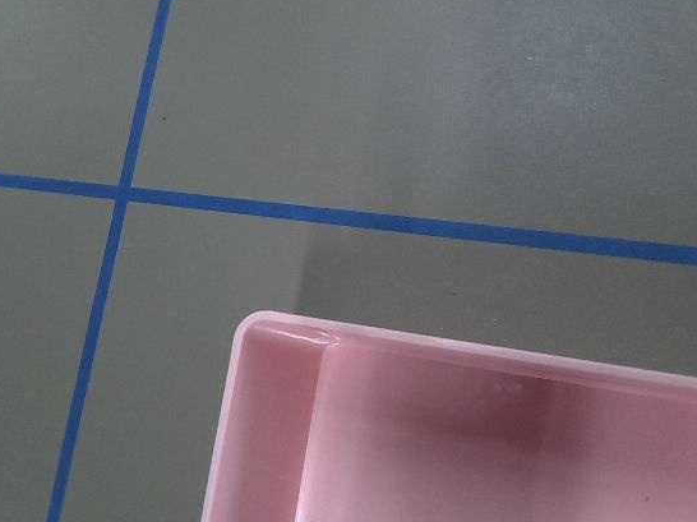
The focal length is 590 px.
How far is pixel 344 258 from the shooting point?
1.225 ft

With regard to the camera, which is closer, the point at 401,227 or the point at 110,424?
the point at 401,227

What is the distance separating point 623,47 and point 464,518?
0.943ft

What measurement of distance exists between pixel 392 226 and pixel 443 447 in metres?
0.14

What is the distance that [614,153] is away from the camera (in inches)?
13.38

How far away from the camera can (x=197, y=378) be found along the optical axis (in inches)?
15.26

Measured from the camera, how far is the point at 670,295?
0.32 m

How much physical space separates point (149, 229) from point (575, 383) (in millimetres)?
293

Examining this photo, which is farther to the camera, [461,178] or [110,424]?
[110,424]

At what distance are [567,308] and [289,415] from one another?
168 mm

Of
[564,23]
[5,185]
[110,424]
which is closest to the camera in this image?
[564,23]

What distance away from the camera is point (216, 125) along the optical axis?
0.41 metres

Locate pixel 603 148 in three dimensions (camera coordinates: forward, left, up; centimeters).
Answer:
(34.2, -14.7, 6.5)

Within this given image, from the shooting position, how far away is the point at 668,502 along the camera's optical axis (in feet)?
0.99

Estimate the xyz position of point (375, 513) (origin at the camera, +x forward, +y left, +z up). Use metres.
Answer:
(0.340, -0.016, -0.147)

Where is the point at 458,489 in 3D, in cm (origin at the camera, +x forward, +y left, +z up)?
(33.1, -6.2, -12.9)

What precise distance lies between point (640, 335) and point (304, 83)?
26.0 cm

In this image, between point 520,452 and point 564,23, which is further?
point 564,23

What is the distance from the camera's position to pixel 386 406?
13.72 inches

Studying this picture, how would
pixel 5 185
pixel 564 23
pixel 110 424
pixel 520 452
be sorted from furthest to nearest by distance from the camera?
pixel 5 185
pixel 110 424
pixel 564 23
pixel 520 452

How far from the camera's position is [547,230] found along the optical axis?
0.34m

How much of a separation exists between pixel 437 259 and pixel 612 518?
0.17m

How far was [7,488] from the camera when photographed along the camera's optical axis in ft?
1.36
